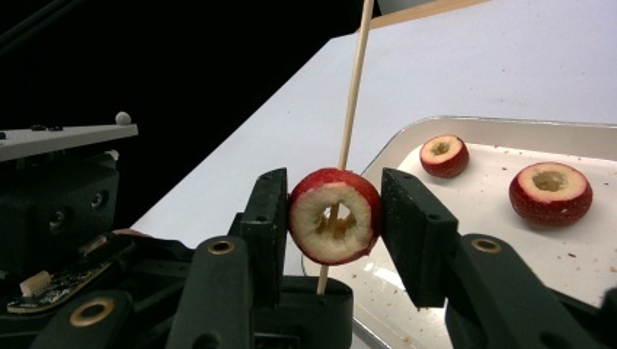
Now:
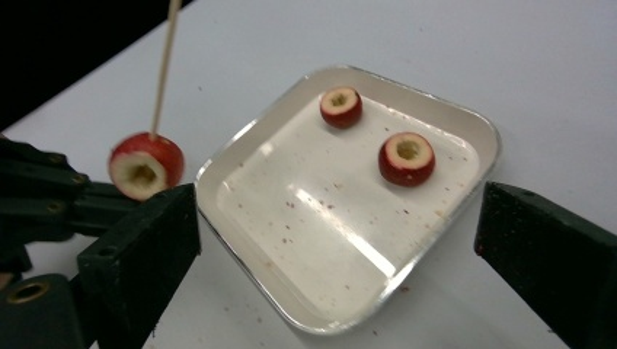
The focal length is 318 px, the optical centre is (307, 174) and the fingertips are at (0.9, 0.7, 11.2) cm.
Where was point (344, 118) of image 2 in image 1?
[451, 165]
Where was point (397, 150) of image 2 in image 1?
[535, 184]
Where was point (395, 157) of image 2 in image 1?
[535, 191]
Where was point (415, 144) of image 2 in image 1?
[555, 174]
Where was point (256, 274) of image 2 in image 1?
out of view
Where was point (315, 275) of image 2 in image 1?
out of view
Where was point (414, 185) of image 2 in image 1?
[570, 221]
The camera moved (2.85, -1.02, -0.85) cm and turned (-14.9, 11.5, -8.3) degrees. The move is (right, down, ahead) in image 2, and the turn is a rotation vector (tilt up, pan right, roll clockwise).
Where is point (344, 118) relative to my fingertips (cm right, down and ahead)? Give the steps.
Match in image 1: (451, 165)
Lens distortion: small
Corrected for the turn = (451, 165) rotated by (14.9, -11.5, 8.3) degrees = (389, 99)
Shift in x = 389 − 344 = 45 px
Pixels from centre = 389 − 307 = 82 px
Depth = (focal length × move right − pixels from centre × move ahead) ÷ shift = (318 × 2.85 − 82 × (-0.85)) ÷ 45 = (906.3 − (-69.7)) ÷ 45 = 976 ÷ 45 = 21.7 cm
Right of the camera = (x − centre x) × depth ÷ focal length = (344 − 307) × 21.7 ÷ 318 = 2.5 cm
Down from the camera = (y − centre y) × depth ÷ focal length = (118 − 174) × 21.7 ÷ 318 = -3.8 cm
Offset = (right, down, depth) − fingertips = (2.5, -3.8, 21.7) − (0.9, 0.7, 11.2) = (1.6, -4.5, 10.5) cm
Between the fingers? no
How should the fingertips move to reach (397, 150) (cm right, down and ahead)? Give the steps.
Match in image 1: (535, 184)
Lens distortion: small
Corrected for the turn = (535, 184) rotated by (14.9, -11.5, 8.3) degrees = (454, 129)
Shift in x = 454 − 397 = 57 px
Pixels from centre = 454 − 307 = 147 px
Depth = (focal length × move right − pixels from centre × move ahead) ÷ shift = (318 × 2.85 − 147 × (-0.85)) ÷ 57 = (906.3 − (-124.95)) ÷ 57 = 1031.25 ÷ 57 = 18.1 cm
Right of the camera = (x − centre x) × depth ÷ focal length = (397 − 307) × 18.1 ÷ 318 = 5.1 cm
Down from the camera = (y − centre y) × depth ÷ focal length = (150 − 174) × 18.1 ÷ 318 = -1.4 cm
Offset = (right, down, depth) − fingertips = (5.1, -1.4, 18.1) − (0.9, 0.7, 11.2) = (4.2, -2.1, 6.9) cm
Between the fingers? no
